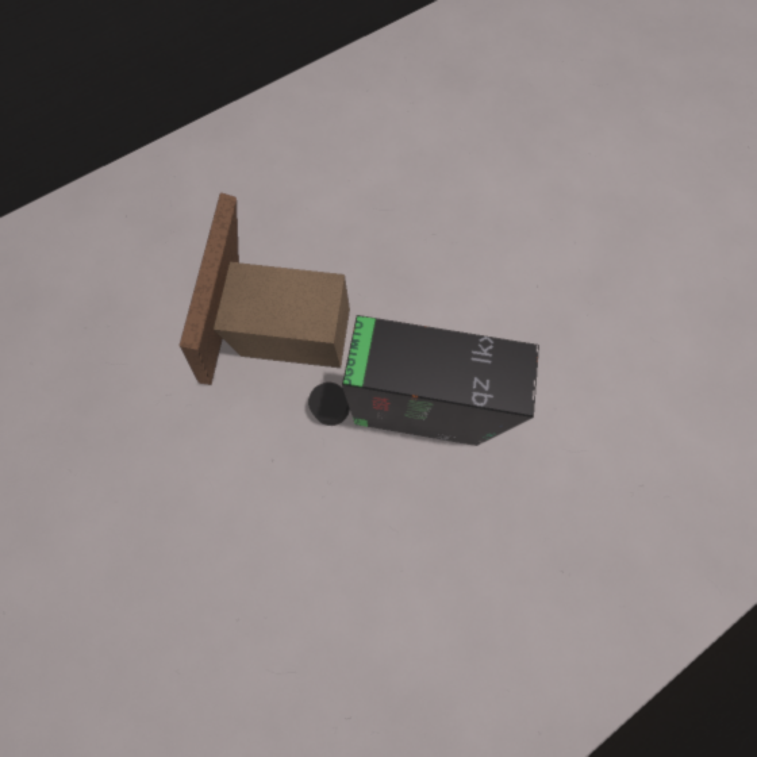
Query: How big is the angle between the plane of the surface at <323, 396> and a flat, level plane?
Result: 0 degrees
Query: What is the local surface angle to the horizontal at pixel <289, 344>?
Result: 89 degrees
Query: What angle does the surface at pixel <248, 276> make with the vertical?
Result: 90 degrees
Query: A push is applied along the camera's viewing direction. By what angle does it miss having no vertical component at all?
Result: 74 degrees
